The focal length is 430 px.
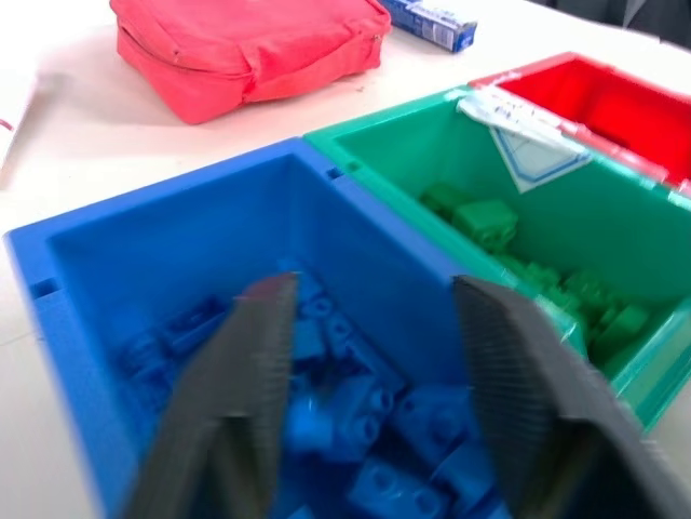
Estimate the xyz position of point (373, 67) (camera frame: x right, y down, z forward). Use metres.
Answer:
(0.028, -0.198, 0.434)

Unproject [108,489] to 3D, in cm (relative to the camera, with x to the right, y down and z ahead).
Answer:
(-5.3, 5.1, 9.5)

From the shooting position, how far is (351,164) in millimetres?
191

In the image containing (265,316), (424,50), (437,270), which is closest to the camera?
(265,316)

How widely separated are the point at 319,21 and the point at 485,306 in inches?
15.00

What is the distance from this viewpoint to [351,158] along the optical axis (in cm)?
19.4

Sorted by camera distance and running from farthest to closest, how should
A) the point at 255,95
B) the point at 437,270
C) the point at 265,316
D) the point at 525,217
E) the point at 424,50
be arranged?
the point at 424,50, the point at 255,95, the point at 525,217, the point at 437,270, the point at 265,316

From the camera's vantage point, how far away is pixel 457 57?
496mm

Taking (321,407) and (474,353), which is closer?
(474,353)

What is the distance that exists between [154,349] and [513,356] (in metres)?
0.149

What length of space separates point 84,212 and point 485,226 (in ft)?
0.642

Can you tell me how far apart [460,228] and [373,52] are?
25.2 cm

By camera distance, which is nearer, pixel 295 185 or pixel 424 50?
pixel 295 185

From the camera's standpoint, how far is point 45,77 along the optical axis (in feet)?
1.308

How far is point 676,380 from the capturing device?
15.5cm

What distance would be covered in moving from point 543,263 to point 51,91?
17.19 inches

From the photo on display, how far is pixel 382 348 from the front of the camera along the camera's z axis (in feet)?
0.649

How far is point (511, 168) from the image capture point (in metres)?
0.255

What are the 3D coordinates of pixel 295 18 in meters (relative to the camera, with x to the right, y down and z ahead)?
(-0.046, -0.220, 0.382)

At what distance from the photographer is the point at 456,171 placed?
0.930 feet

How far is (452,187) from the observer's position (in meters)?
0.285

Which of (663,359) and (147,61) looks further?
(147,61)

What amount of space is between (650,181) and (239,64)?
0.961ft
